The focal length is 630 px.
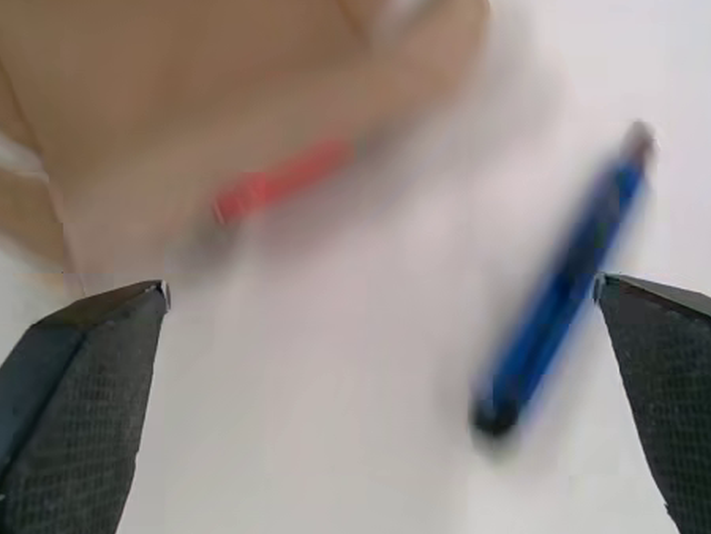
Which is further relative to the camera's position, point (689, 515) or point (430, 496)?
point (430, 496)

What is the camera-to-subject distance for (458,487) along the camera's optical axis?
166mm

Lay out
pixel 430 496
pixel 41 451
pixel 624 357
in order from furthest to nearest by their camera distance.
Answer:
pixel 430 496, pixel 624 357, pixel 41 451

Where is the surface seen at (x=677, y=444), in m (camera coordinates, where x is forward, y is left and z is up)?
(0.079, -0.041, -0.023)

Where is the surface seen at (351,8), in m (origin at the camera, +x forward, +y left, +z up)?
(0.255, 0.002, 0.107)

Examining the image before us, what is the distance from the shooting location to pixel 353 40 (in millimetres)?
249

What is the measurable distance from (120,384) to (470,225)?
0.149m

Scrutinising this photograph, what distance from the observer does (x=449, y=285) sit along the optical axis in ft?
0.653

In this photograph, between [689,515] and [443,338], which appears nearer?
[689,515]

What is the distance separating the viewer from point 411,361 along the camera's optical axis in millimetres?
186

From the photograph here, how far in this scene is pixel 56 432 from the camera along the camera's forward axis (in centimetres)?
6.4

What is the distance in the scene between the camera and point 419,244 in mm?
207

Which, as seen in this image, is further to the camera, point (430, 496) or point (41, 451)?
point (430, 496)

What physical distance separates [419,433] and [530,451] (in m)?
0.030

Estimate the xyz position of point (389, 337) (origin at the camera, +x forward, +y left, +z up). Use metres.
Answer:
(0.190, -0.010, -0.021)

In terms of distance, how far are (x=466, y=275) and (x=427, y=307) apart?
0.017 meters

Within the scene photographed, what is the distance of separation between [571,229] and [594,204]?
0.014 metres

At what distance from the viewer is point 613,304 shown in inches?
3.87

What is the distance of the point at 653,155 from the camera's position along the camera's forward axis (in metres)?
0.224

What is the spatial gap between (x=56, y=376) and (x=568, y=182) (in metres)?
0.191

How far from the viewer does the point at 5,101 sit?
211 mm

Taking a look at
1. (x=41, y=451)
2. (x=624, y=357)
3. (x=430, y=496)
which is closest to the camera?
(x=41, y=451)
